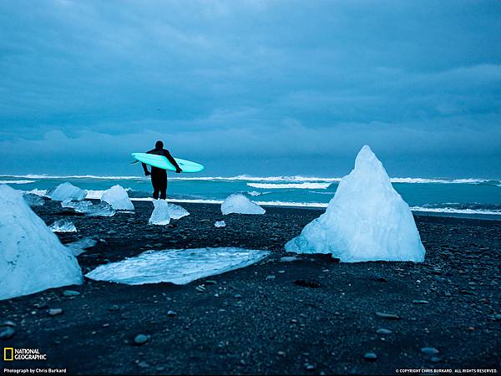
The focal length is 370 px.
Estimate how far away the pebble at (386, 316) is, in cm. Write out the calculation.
Endpoints: (375, 314), (400, 317)
True size ≈ 23.8 cm
Size in pixels = √((400 − 375)² + (317 − 314)²) = 25 px
Distance = focal length × true size ÷ size in pixels = 370 × 23.8 ÷ 25 = 352.2 cm
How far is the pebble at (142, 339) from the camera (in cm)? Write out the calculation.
Endpoints: (134, 339), (149, 339)
True size ≈ 11.5 cm
Size in pixels = 149 − 134 = 15 px
Distance = focal length × true size ÷ size in pixels = 370 × 11.5 ÷ 15 = 283.7 cm
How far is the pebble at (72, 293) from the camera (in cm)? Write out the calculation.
Endpoints: (62, 293), (80, 293)
True size ≈ 18.4 cm
Size in pixels = 80 − 62 = 18 px
Distance = focal length × true size ÷ size in pixels = 370 × 18.4 ÷ 18 = 378.2 cm
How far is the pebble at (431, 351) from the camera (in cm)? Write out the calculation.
Endpoints: (420, 350), (439, 352)
True size ≈ 14.4 cm
Size in pixels = √((439 − 420)² + (352 − 350)²) = 19 px
Distance = focal length × true size ÷ size in pixels = 370 × 14.4 ÷ 19 = 280.4 cm
